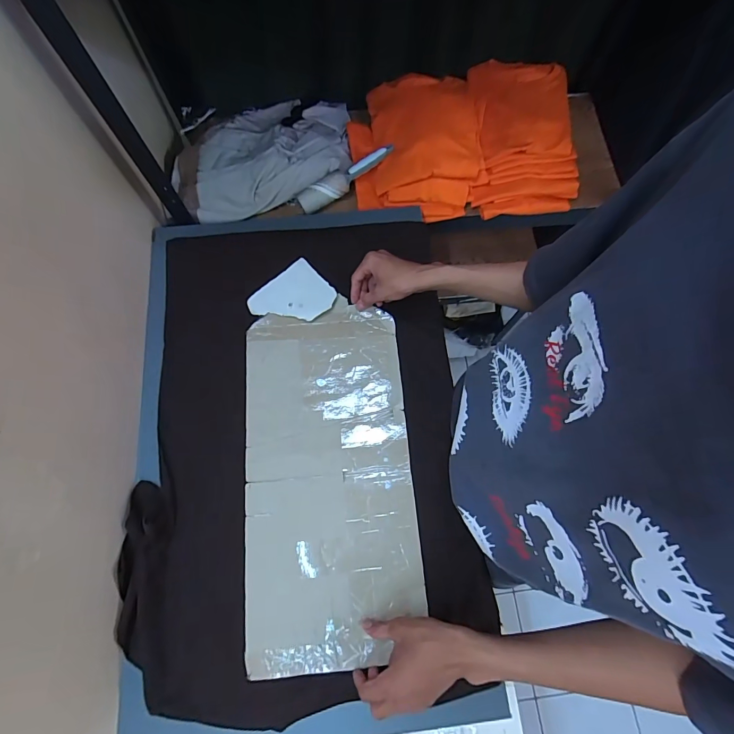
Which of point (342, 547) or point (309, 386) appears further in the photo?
point (309, 386)

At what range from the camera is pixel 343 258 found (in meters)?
0.781

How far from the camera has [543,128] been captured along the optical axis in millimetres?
758

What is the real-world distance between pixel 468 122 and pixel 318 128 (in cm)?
31.8

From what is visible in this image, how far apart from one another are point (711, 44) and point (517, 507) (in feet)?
3.126

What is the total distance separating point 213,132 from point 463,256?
75.6 cm

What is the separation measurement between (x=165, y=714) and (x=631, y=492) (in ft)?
2.027

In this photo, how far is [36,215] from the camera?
57.6 centimetres

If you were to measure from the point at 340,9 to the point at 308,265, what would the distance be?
1.146 ft

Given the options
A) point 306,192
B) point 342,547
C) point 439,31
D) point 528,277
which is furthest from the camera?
point 306,192

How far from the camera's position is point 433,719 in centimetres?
51.7

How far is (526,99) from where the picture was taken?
78.6cm

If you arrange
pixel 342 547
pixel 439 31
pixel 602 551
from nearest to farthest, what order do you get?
pixel 602 551 → pixel 342 547 → pixel 439 31

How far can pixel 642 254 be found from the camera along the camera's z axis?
27.2 centimetres

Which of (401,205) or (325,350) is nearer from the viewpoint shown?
(325,350)

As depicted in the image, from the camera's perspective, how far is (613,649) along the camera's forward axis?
0.390 m

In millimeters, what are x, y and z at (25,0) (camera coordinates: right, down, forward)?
(-354, -380, 403)

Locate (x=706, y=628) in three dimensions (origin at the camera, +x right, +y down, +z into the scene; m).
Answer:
(0.195, 0.150, 0.224)

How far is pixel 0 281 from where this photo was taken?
22.54 inches

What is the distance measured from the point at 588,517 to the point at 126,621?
59.3cm

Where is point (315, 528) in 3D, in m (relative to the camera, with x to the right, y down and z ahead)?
(-0.076, 0.239, 0.577)

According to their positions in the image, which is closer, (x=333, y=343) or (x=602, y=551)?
(x=602, y=551)

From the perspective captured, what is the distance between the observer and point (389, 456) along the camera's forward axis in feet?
1.996
